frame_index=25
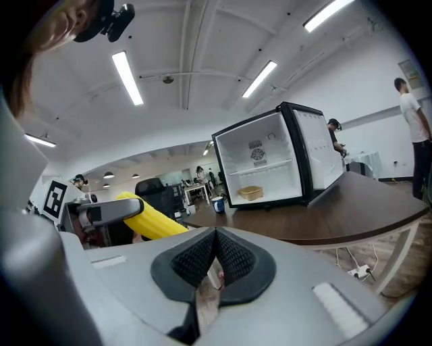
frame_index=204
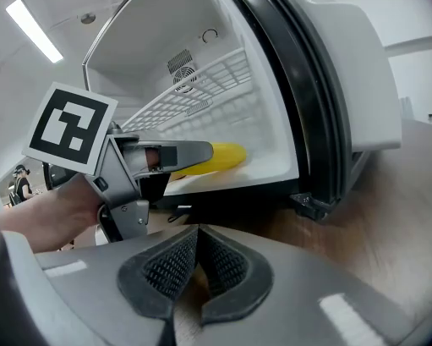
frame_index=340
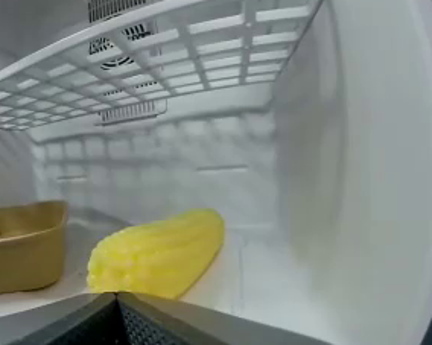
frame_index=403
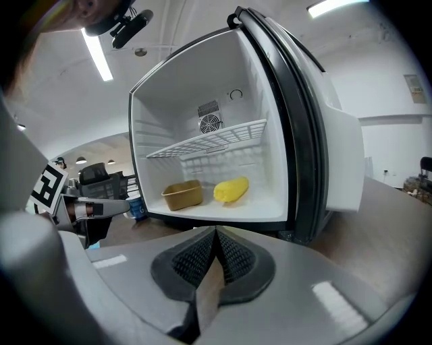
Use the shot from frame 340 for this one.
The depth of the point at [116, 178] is 28 cm.
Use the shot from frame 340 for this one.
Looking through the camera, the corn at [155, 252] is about 12 cm away.
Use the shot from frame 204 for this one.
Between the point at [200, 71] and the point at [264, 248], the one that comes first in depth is the point at [264, 248].
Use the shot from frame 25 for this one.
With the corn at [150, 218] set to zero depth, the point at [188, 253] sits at -7 cm.
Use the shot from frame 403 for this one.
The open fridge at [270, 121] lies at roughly 15 cm from the camera.
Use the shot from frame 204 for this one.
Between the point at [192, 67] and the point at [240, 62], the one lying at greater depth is the point at [192, 67].
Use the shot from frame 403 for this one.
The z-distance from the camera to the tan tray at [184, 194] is 25 cm.
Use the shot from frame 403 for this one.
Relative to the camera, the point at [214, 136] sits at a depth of 22 cm.
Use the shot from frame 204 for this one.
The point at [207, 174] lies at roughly 24 cm from the camera.
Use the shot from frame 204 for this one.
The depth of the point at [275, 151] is 21 cm.
